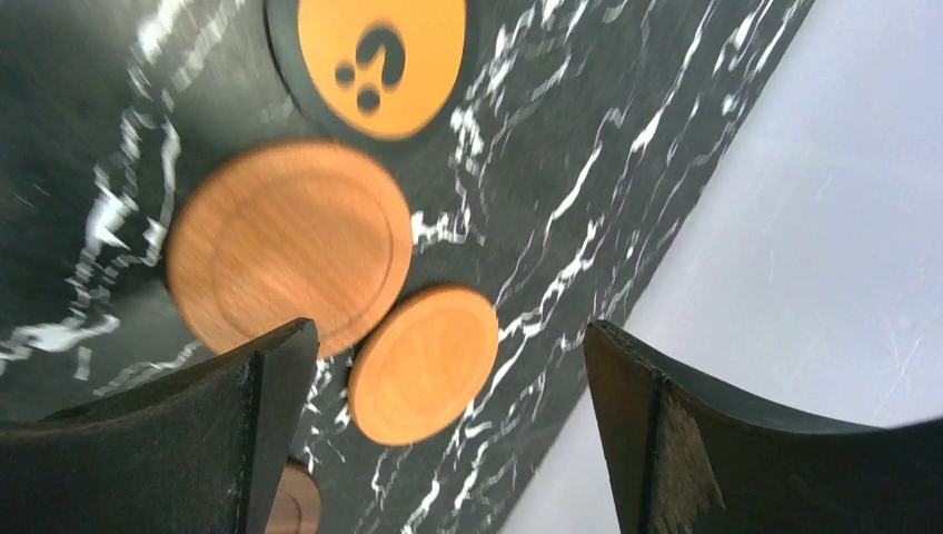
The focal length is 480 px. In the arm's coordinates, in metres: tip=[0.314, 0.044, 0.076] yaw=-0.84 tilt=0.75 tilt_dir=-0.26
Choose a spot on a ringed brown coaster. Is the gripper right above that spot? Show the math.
Ringed brown coaster: pixel (289, 249)
Going straight down, the gripper lands at: (355, 259)
Gap right in the image: about -0.024 m
Gap up in the image: about 0.012 m
Image right, in the arm's axes = (cos(yaw), sin(yaw)) = (cos(-0.84), sin(-0.84)) = (0.667, -0.745)
Image up, in the arm's axes = (-sin(yaw), cos(yaw)) = (0.745, 0.667)
Move = gap right * image right + gap up * image up = -0.024 * (0.667, -0.745) + 0.012 * (0.745, 0.667) = (-0.007, 0.026) m
Target = tip + move = (0.314, 0.044) + (-0.007, 0.026) = (0.307, 0.070) m
Distance to move = sqrt((-0.007)^2 + 0.026^2) = 0.027 m
Lined up (within 0.02 m)? 0.027 >= 0.02, so no
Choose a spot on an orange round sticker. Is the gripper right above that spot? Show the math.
Orange round sticker: pixel (381, 45)
Going straight down, the gripper lands at: (355, 259)
Gap right in the image: about 0.022 m
Gap up in the image: about 0.077 m
Image right, in the arm's axes = (cos(yaw), sin(yaw)) = (cos(-0.84), sin(-0.84)) = (0.667, -0.745)
Image up, in the arm's axes = (-sin(yaw), cos(yaw)) = (0.745, 0.667)
Move = gap right * image right + gap up * image up = 0.022 * (0.667, -0.745) + 0.077 * (0.745, 0.667) = (0.072, 0.035) m
Target = tip + move = (0.314, 0.044) + (0.072, 0.035) = (0.386, 0.079) m
Distance to move = sqrt(0.072^2 + 0.035^2) = 0.080 m
Lined up (within 0.02 m)? 0.080 >= 0.02, so no
